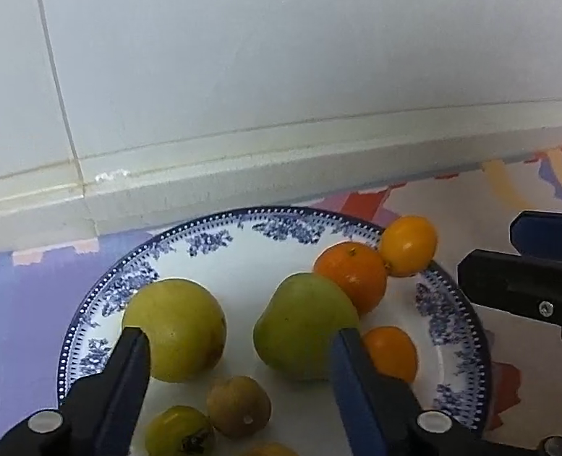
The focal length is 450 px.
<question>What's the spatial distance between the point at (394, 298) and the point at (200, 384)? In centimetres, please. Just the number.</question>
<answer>11.7</answer>
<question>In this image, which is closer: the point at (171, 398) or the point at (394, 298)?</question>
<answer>point at (171, 398)</answer>
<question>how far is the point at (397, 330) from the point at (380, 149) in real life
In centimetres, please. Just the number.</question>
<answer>15.4</answer>
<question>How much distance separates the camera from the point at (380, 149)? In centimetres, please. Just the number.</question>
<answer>31.2</answer>
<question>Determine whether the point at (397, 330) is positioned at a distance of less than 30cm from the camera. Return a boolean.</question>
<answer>true</answer>
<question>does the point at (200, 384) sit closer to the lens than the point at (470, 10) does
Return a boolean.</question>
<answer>true</answer>
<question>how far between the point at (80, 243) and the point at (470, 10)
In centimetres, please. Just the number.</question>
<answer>32.4</answer>
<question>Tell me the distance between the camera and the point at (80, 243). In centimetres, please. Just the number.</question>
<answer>27.3</answer>
